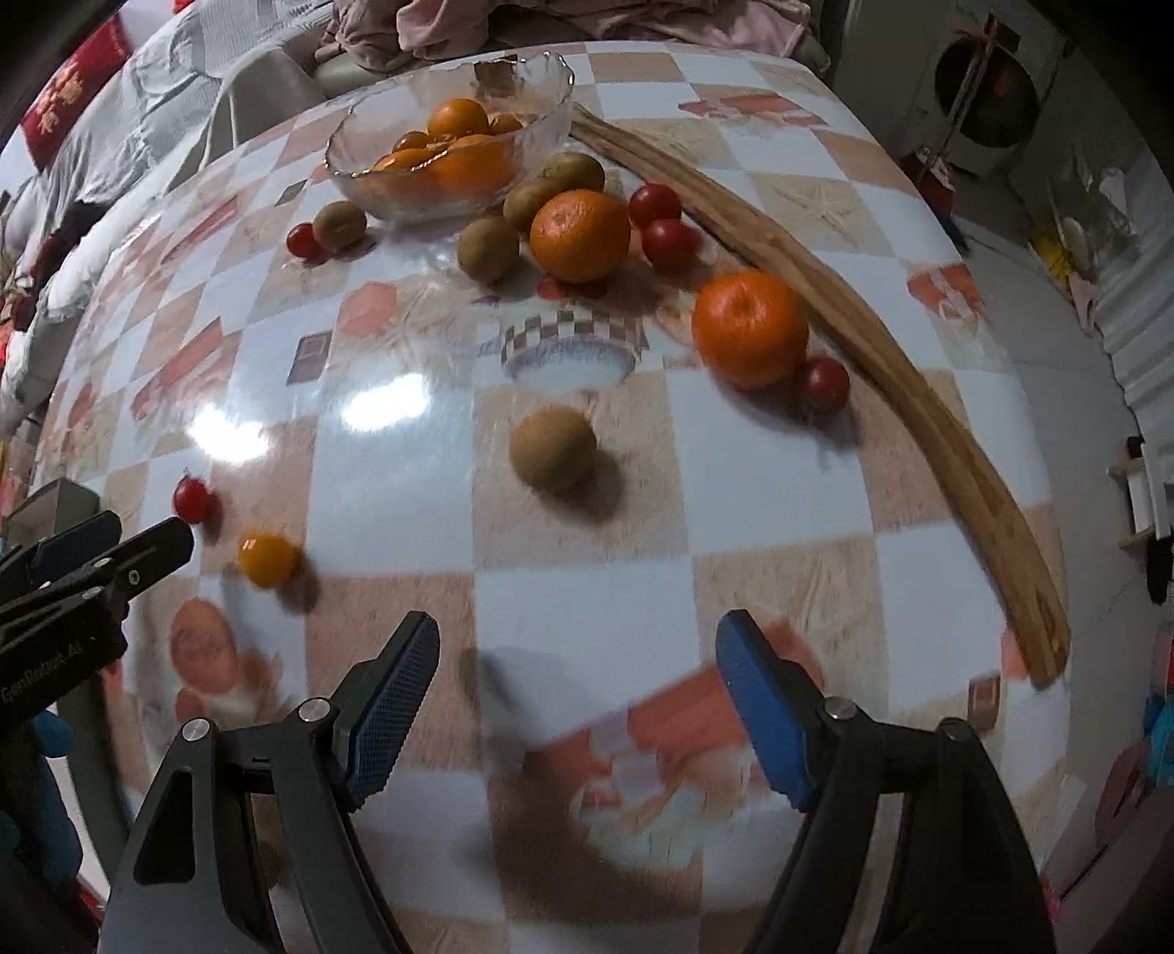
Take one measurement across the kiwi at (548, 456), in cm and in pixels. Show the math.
Actual size: about 2.5 cm
Opposite edges: (513, 469), (596, 439)
Size in pixels = sqrt((596 - 513)^2 + (469 - 439)^2) = 88 px
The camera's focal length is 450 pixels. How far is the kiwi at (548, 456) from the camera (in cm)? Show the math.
Depth = focal length * actual size / size in pixels = 450 * 2.5 / 88 = 12.8 cm
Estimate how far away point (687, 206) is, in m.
0.16
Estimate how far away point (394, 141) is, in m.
0.18
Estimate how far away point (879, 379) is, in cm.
13.4
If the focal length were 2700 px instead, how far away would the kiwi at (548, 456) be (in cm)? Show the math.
Depth = focal length * actual size / size in pixels = 2700 * 2.5 / 88 = 76.7 cm
